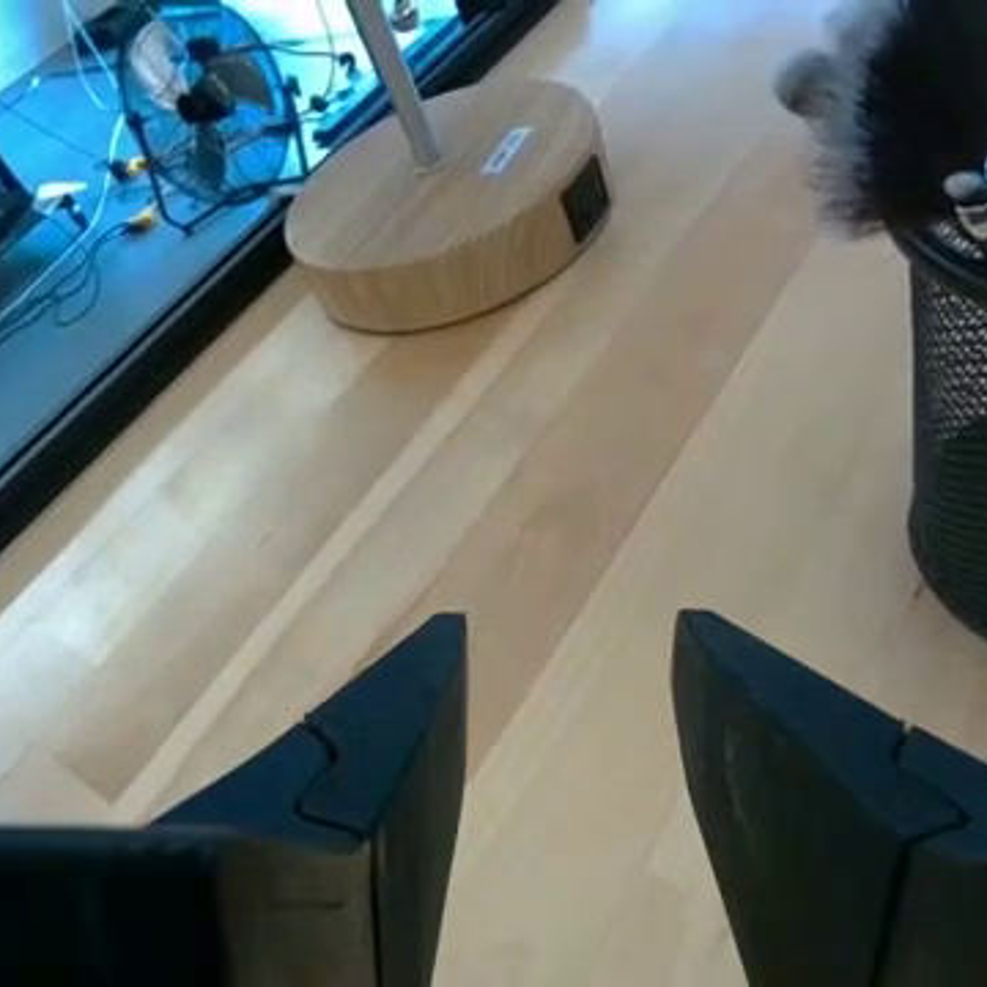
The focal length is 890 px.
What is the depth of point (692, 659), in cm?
9.3
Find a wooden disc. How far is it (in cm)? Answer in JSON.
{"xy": [423, 248], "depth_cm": 33.0}
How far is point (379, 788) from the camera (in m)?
0.07
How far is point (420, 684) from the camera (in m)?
0.09
